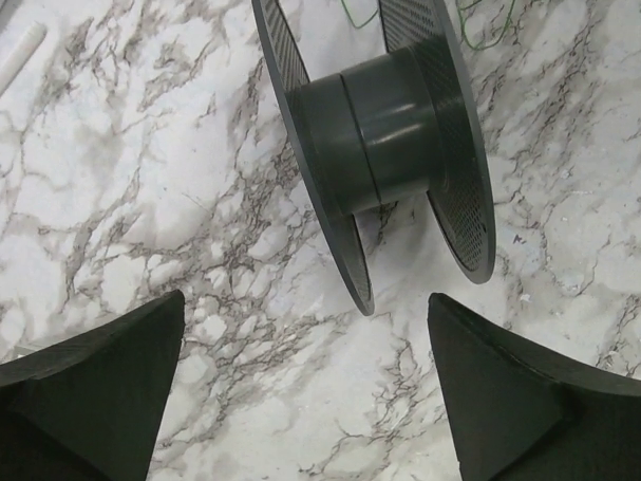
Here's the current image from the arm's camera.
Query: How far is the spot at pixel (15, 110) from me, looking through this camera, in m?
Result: 0.40m
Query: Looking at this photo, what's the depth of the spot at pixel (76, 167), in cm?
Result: 39cm
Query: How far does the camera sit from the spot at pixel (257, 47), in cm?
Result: 36cm
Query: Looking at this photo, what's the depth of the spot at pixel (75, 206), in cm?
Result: 39cm
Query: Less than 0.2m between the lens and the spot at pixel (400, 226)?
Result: No
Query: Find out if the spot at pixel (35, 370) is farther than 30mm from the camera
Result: Yes
